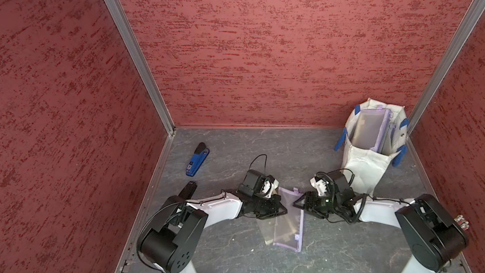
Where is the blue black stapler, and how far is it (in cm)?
(201, 151), 111.9 cm
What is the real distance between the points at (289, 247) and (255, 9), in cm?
81.0
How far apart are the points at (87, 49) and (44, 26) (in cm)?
13.7
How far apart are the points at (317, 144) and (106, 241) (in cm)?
88.8
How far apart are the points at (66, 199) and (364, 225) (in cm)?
93.0
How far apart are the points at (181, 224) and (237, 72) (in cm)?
68.8
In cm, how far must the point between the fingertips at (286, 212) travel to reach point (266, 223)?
9.4
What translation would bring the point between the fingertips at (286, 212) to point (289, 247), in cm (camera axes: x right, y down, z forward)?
0.8, 10.7, -4.4
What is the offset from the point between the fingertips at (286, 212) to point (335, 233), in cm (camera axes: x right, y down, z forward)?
17.6, 7.7, 0.7
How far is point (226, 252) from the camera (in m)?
0.86
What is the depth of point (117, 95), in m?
0.86
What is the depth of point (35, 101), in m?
0.57
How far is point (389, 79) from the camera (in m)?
1.05
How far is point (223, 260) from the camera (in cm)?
83.9
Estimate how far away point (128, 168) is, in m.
0.93
